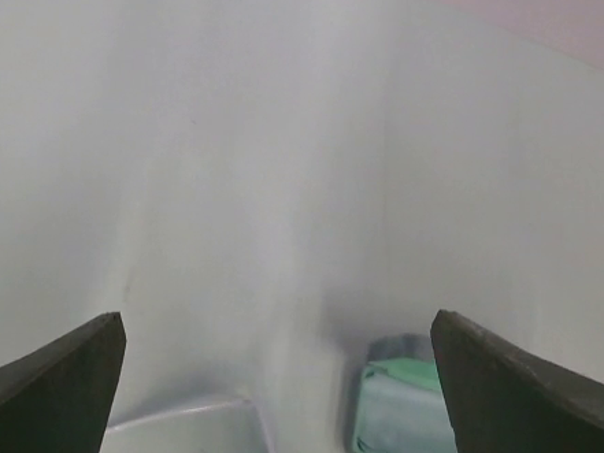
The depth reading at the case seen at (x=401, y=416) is 396 mm.
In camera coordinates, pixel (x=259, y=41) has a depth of 484 mm.
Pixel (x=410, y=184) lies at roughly 481 mm from the camera.
